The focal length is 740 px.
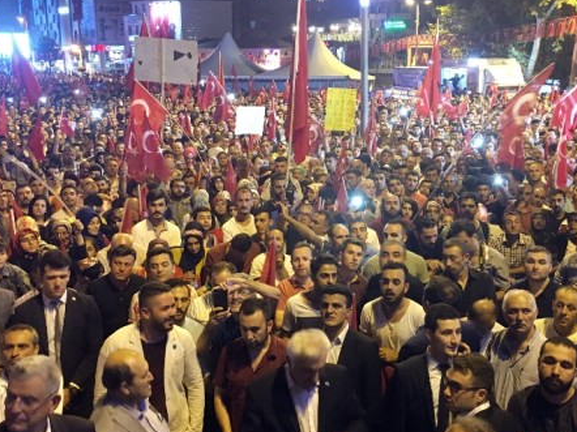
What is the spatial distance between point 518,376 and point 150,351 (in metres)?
2.28

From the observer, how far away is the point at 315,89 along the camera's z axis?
3374cm

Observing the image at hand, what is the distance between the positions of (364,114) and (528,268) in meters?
9.45

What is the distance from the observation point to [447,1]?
42683 millimetres

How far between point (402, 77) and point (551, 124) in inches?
749

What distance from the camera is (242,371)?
4.59 metres

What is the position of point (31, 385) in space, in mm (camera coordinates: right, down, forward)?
(-1063, 703, 3112)

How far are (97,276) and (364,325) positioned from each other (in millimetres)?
2908

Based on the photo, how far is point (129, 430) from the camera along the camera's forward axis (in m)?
3.64

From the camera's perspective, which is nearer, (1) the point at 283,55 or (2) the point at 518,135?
(2) the point at 518,135

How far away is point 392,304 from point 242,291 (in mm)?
1085

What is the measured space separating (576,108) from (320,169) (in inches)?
202

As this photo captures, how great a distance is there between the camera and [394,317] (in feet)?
17.4

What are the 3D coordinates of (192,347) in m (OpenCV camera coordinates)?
(-0.61, 0.83, 4.70)

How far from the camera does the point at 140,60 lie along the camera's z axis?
38.8 feet

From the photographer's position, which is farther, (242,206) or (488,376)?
(242,206)

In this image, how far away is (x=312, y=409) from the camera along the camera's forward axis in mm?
4005

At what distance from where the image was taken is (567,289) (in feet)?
16.0

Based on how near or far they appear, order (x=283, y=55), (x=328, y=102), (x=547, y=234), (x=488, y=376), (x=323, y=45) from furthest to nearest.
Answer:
(x=283, y=55) > (x=323, y=45) > (x=328, y=102) > (x=547, y=234) > (x=488, y=376)

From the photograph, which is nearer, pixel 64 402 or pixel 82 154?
pixel 64 402

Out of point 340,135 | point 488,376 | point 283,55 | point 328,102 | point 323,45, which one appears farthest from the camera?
point 283,55

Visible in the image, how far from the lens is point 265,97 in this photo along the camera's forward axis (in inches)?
1009

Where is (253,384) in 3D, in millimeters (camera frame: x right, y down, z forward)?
(-189, 926, 4081)
